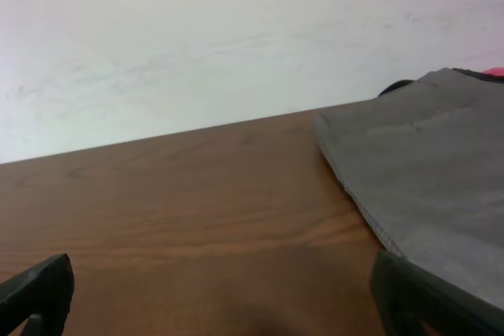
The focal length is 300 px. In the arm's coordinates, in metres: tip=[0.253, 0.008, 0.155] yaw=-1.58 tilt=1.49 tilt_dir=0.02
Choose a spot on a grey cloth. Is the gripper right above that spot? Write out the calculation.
Grey cloth: pixel (420, 147)
Going straight down, the gripper lands: below the image
Error right in the image ~ 0.214 m
Error up in the image ~ 0.262 m
Image right, in the arm's axes = (cos(yaw), sin(yaw)) = (cos(-1.58), sin(-1.58)) = (-0.009, -1.000)
Image up, in the arm's axes = (-sin(yaw), cos(yaw)) = (1.000, -0.009)
Move = error right * image right + error up * image up = 0.214 * (-0.009, -1.000) + 0.262 * (1.000, -0.009) = (0.260, -0.216) m
Goal = tip + move = (0.253, 0.008) + (0.260, -0.216) = (0.513, -0.208) m
Distance to move = sqrt(0.260**2 + (-0.216)**2) = 0.338 m
Lined up (within 0.02 m)? 0.338 >= 0.02, so no
